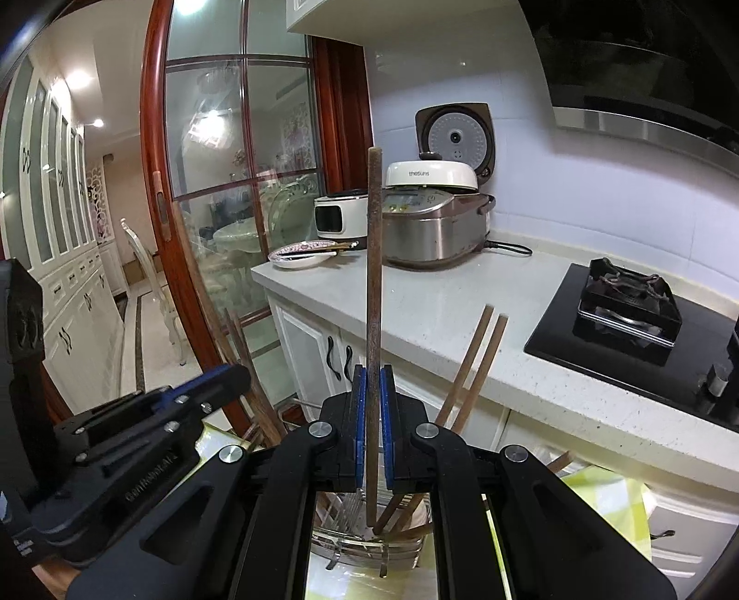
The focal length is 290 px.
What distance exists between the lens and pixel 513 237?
77.1cm

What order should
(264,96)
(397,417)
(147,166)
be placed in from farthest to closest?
(264,96) → (147,166) → (397,417)

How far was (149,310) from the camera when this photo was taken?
9.093 ft

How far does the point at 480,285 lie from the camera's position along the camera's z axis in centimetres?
55.6

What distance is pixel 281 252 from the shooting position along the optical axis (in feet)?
2.657

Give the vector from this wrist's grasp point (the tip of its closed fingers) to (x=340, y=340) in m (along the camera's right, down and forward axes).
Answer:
(-0.068, 0.040, 0.481)

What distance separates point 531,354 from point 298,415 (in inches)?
44.84

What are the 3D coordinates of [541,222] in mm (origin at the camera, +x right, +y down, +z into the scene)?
(495, -242, 700)

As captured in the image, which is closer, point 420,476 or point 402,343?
point 420,476

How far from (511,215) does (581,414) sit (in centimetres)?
68.6

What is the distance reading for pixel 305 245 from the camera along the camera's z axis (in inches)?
33.43

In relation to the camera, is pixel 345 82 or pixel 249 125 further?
pixel 345 82

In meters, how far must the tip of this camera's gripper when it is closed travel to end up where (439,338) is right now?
0.295

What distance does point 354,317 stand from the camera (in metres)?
0.491

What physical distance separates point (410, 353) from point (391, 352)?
42mm

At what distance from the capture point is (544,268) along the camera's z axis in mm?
603

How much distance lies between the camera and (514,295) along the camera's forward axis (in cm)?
49.9

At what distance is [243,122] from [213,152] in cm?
15.5

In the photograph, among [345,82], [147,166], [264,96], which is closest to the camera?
[147,166]

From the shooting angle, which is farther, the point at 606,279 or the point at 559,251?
the point at 559,251

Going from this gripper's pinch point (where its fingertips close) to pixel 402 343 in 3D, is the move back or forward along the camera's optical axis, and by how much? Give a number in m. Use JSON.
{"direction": "forward", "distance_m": 0.290}

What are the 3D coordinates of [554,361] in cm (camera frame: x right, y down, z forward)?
(24.3, 7.5, 31.8)

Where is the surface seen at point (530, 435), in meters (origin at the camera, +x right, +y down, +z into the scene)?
(0.226, 0.186, 0.331)

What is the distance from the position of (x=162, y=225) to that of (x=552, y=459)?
3.550ft

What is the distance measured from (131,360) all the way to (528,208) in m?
2.887

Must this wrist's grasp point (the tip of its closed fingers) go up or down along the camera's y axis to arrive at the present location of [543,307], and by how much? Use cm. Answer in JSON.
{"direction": "up", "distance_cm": 3.3}

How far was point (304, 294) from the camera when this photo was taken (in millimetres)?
602
